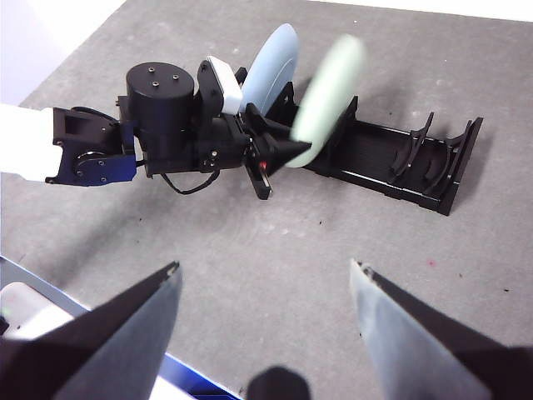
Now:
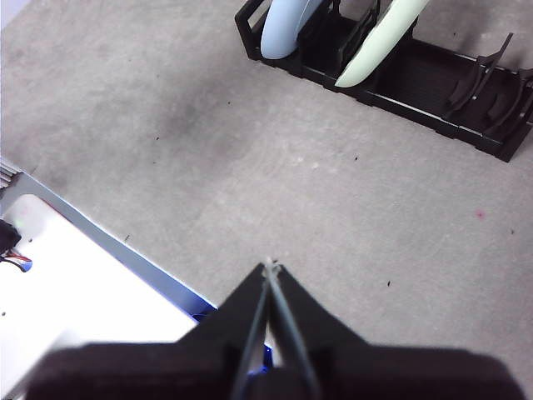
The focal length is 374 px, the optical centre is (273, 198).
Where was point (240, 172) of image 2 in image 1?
[218, 244]
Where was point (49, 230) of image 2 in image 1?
[36, 315]
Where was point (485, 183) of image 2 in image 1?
[432, 235]
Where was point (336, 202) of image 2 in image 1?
[306, 262]
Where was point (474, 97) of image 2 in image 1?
[409, 165]
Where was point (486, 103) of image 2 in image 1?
[423, 168]
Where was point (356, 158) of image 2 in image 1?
[321, 222]
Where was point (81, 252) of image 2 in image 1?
hidden
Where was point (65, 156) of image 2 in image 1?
[52, 243]
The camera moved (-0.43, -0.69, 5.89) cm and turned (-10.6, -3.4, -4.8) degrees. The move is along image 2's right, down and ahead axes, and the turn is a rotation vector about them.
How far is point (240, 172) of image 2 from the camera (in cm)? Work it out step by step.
Match in image 1: (218, 244)
Lens distortion: small
Without the rotation = (218, 244) rotated by (10.6, 3.4, 4.8) degrees = (240, 171)
Parallax in y = 171 − 172 = -1 px, too small to triangulate
Estimated depth ≈ 52.5 cm
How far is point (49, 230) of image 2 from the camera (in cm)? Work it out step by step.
Match in image 1: (36, 315)
Lens distortion: small
Without the rotation = (36, 315) rotated by (10.6, 3.4, 4.8) degrees = (68, 222)
Parallax in x = 68 − 49 = 19 px
Pixels from centre = 68 − 273 = -205 px
Depth = (focal length × move right − pixels from centre × move ahead) / parallax = (374 × (-0.43) − (-205) × 5.89) / 19 = (-160.82 − (-1207.45)) / 19 = 1046.63 / 19 = 55.1 cm
